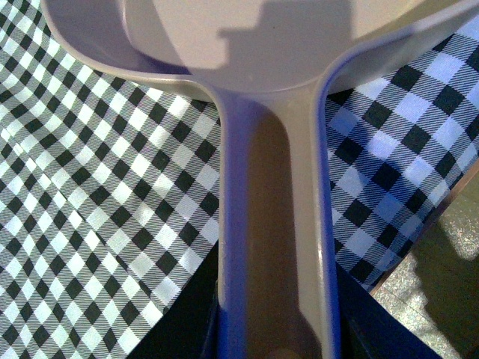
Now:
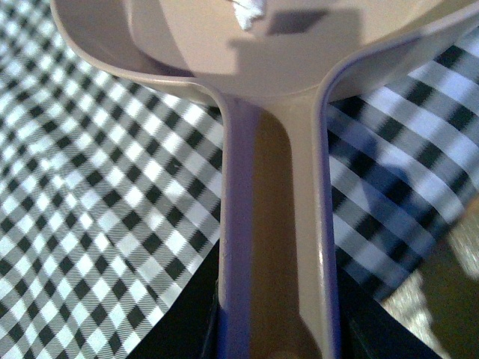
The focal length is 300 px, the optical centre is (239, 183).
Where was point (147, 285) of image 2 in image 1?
[140, 281]
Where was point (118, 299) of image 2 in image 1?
[111, 296]
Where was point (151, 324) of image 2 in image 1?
[145, 320]
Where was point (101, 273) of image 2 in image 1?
[93, 271]
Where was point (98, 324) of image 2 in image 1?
[92, 322]
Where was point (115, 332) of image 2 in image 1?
[110, 329]
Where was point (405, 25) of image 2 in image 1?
out of view
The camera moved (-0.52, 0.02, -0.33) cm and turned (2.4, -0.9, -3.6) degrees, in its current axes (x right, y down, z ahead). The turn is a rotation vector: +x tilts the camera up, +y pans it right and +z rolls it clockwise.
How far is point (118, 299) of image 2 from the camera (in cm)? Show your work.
Match in image 1: (111, 296)
Lens distortion: small
Corrected for the turn = (111, 296) rotated by (-2.4, 0.9, 3.6) degrees = (107, 301)
Disparity in x = 107 − 118 = -11 px
Pixels from centre = 107 − 239 = -132 px
Depth = (focal length × move right − pixels from centre × move ahead) ÷ disparity = (300 × (-0.52) − (-132) × (-0.33)) ÷ (-11) = (-156 − 43.56) ÷ (-11) = -199.56 ÷ (-11) = 18.1 cm
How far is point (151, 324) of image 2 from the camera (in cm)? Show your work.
Match in image 1: (145, 320)
Lens distortion: small
Corrected for the turn = (145, 320) rotated by (-2.4, 0.9, 3.6) degrees = (139, 329)
Disparity in x = 139 − 151 = -12 px
Pixels from centre = 139 − 239 = -100 px
Depth = (focal length × move right − pixels from centre × move ahead) ÷ disparity = (300 × (-0.52) − (-100) × (-0.33)) ÷ (-12) = (-156 − 33) ÷ (-12) = -189 ÷ (-12) = 15.8 cm
